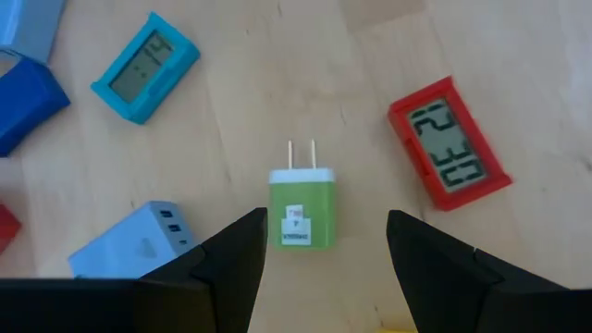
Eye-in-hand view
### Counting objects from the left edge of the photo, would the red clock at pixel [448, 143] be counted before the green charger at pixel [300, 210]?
no

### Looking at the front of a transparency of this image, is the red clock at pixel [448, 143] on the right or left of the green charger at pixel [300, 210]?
right

